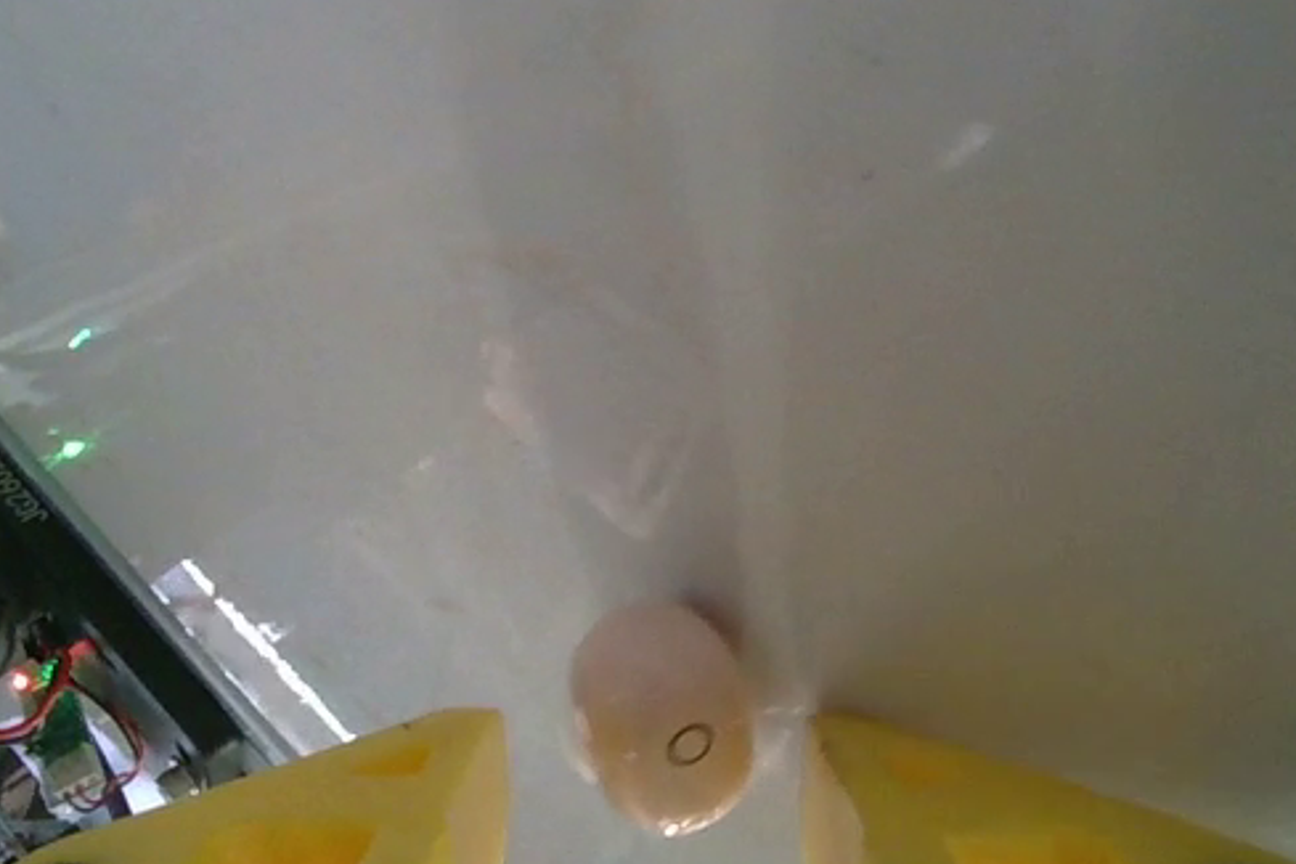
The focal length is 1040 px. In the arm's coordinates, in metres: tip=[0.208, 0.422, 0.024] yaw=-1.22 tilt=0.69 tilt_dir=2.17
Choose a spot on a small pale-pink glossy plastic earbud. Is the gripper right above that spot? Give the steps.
Small pale-pink glossy plastic earbud: at (661, 695)
Going straight down, the gripper lands at: (656, 757)
Error right in the picture: about 0.002 m
Error up in the picture: about 0.011 m
Picture right, in the arm's axes = (cos(yaw), sin(yaw)) = (cos(-1.22), sin(-1.22)) = (0.344, -0.939)
Picture up, in the arm's axes = (-sin(yaw), cos(yaw)) = (0.939, 0.344)
Move = error right * picture right + error up * picture up = 0.002 * (0.344, -0.939) + 0.011 * (0.939, 0.344) = (0.011, 0.002) m
Goal = tip + move = (0.208, 0.422) + (0.011, 0.002) = (0.219, 0.424) m
Distance to move = sqrt(0.011^2 + 0.002^2) = 0.011 m
Lined up (within 0.02 m)? 0.011 < 0.02, so yes
